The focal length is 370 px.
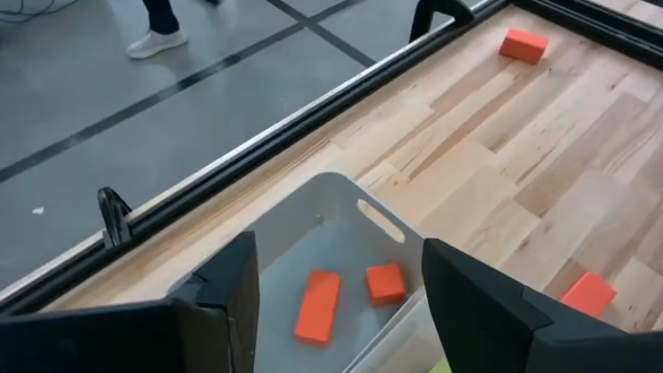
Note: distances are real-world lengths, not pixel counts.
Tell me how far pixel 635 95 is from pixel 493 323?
0.634m

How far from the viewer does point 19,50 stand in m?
2.060

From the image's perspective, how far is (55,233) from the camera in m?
1.405

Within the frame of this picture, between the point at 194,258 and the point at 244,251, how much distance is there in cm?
32.7

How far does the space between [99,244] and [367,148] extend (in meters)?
0.320

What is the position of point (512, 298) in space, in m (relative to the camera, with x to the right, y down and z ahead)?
(0.035, 0.022, 0.069)

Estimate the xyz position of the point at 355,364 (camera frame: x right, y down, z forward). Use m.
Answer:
(0.020, 0.154, 0.313)

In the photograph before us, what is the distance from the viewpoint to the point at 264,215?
12.72 inches

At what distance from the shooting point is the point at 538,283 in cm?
36.4

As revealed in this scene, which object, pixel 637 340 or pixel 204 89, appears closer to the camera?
pixel 637 340

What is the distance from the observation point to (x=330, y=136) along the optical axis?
0.482 metres

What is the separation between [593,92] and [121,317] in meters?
0.656

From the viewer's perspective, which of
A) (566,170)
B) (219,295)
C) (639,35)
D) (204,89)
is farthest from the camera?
(204,89)

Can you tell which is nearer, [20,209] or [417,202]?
[417,202]

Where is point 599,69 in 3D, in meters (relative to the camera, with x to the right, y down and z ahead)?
(0.414, -0.181, 0.561)

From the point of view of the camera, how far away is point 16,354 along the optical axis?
3.8 centimetres

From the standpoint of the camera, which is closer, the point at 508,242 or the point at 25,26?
the point at 508,242

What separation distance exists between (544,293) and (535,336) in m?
0.359

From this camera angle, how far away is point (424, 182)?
17.28 inches

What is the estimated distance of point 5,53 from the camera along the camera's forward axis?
6.724ft

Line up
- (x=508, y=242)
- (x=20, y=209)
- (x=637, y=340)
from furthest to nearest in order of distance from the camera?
(x=20, y=209)
(x=508, y=242)
(x=637, y=340)

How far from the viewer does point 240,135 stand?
1669 millimetres

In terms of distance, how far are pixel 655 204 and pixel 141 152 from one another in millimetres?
1722
